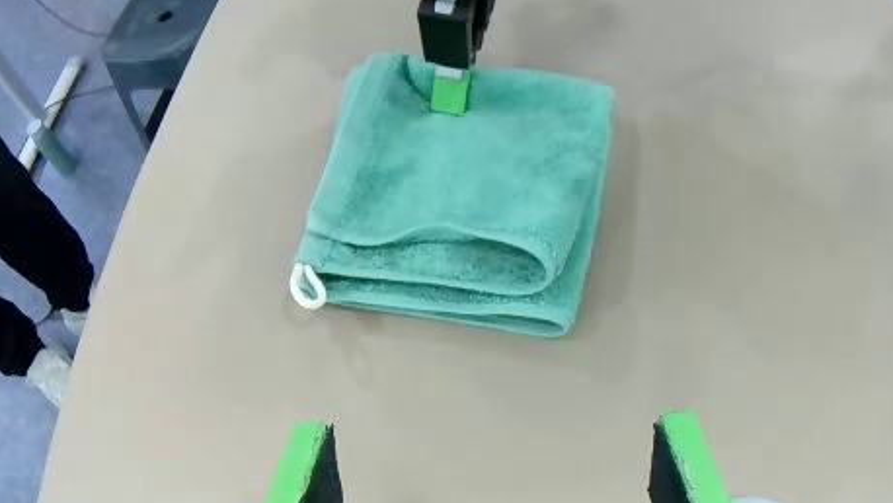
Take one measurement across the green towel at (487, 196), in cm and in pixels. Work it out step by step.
True size ≈ 17.1 cm
Edges: (322, 175), (599, 211)
Apparent size = sqrt((599 - 322)^2 + (211 - 175)^2) = 279 px
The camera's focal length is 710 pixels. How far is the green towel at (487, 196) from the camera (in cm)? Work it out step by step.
Depth = focal length * true size / apparent size = 710 * 17.1 / 279 = 43.5 cm
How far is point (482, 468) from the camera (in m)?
0.362
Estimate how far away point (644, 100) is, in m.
0.474
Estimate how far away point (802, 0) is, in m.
0.515
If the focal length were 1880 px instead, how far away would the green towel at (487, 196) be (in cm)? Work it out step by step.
Depth = focal length * true size / apparent size = 1880 * 17.1 / 279 = 115.2 cm
